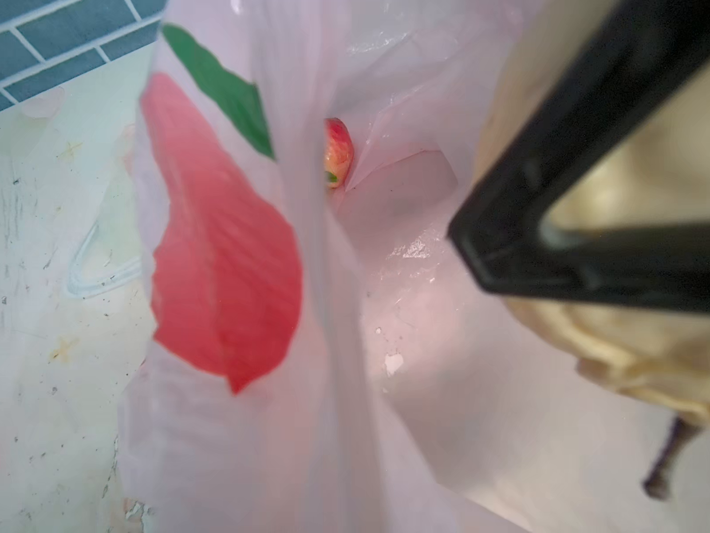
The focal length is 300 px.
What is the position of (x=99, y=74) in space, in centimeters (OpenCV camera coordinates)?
(-30.7, -21.4, 37.4)

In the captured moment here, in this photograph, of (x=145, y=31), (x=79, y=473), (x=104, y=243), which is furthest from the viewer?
(x=145, y=31)

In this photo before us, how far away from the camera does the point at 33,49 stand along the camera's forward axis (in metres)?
0.368

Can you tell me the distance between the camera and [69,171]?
0.316 metres

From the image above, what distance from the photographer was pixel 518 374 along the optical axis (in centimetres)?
20.6

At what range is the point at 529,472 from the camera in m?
0.182

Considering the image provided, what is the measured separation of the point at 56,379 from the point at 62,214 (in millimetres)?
153

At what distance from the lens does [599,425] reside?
0.190 m

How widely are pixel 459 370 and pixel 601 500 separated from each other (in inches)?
4.15

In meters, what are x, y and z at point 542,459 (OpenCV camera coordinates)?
(0.121, 0.116, 0.184)

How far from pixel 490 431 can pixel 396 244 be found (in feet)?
0.474

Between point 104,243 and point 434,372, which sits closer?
point 434,372

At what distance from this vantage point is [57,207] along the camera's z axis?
297 mm

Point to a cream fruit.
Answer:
(677,161)

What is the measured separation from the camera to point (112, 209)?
0.955 feet

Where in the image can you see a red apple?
(337, 152)

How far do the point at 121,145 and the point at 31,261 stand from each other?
0.134 m

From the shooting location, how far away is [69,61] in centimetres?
39.1
